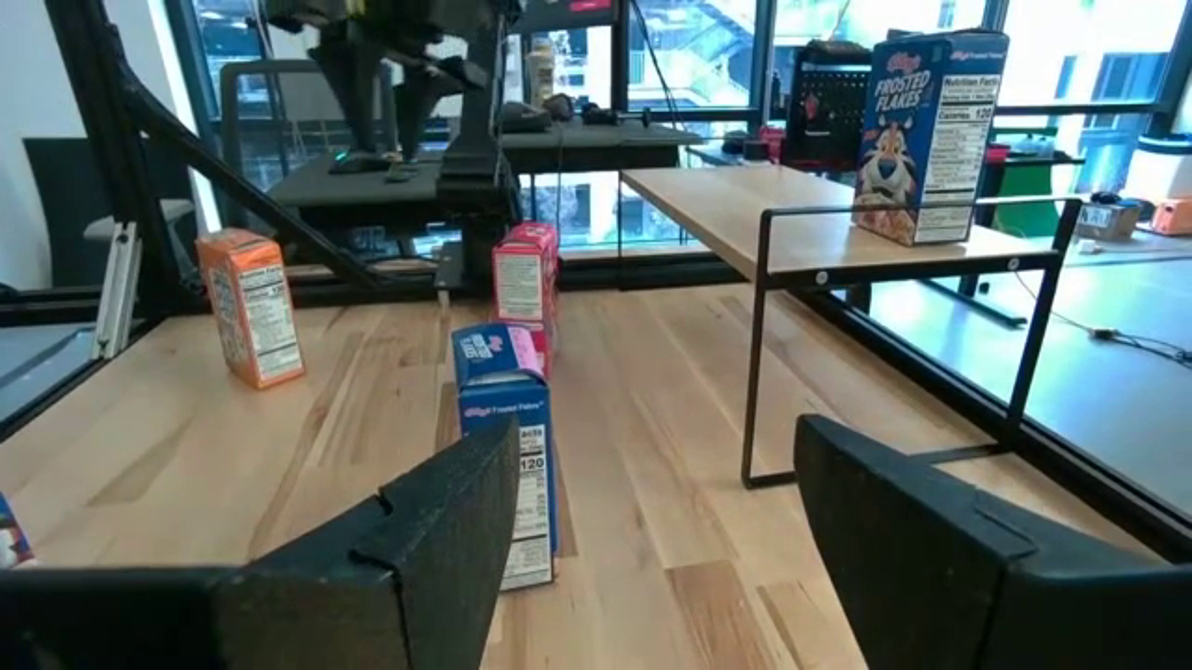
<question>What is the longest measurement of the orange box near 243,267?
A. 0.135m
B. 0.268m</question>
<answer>A.</answer>
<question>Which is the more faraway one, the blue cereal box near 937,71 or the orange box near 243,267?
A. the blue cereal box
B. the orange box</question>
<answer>B.</answer>
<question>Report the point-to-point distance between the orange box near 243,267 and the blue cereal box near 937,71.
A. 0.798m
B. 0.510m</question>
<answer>B.</answer>
